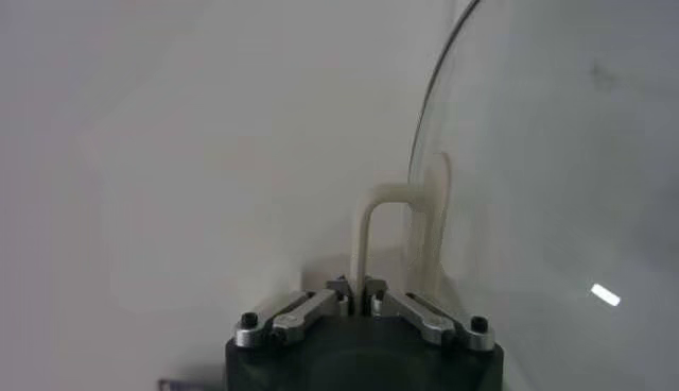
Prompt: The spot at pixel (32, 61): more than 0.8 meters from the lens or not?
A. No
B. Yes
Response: A. No

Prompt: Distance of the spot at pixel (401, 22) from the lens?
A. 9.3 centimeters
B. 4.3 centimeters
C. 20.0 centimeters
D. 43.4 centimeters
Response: D. 43.4 centimeters

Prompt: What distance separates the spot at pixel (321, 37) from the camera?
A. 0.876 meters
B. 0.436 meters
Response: B. 0.436 meters

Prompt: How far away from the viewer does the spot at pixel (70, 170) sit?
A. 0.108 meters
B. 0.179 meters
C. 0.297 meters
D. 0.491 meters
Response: D. 0.491 meters

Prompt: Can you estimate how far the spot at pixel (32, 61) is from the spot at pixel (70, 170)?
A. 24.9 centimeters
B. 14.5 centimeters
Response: B. 14.5 centimeters

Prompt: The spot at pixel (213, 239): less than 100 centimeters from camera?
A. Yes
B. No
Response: A. Yes

